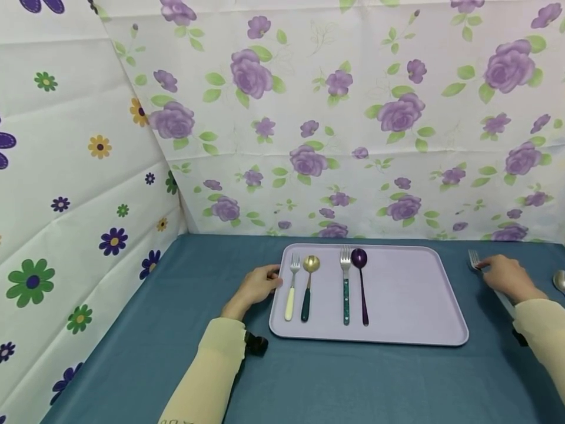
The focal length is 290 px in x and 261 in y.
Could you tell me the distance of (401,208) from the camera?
2.286 feet

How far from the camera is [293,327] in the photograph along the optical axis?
564 millimetres

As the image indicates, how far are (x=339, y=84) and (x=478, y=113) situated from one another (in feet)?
0.893

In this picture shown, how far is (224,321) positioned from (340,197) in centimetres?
38.7

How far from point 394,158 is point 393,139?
50 millimetres

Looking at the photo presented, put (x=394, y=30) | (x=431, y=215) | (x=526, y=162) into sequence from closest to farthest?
(x=394, y=30)
(x=526, y=162)
(x=431, y=215)

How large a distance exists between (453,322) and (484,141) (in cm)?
40.1

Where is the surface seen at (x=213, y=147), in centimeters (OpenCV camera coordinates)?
(-14.7, -15.3, 63.9)

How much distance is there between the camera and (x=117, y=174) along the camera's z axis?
54.7 centimetres

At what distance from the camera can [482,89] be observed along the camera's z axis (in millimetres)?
492

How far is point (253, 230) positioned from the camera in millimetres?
794

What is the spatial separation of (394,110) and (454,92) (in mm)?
108

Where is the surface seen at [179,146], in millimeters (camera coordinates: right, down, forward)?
(-214, -151, 627)

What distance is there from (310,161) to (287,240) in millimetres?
276

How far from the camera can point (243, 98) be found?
1.853 feet

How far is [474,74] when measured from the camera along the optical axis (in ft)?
1.565

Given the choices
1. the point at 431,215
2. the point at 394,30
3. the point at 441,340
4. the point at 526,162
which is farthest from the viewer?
the point at 431,215

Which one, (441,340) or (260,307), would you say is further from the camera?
(260,307)

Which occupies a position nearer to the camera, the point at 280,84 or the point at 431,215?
the point at 280,84

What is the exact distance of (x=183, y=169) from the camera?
66.8 centimetres

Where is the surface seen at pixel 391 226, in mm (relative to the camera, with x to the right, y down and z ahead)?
(284, 43, 735)

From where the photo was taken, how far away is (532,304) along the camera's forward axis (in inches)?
16.21

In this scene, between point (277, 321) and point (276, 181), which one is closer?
point (277, 321)
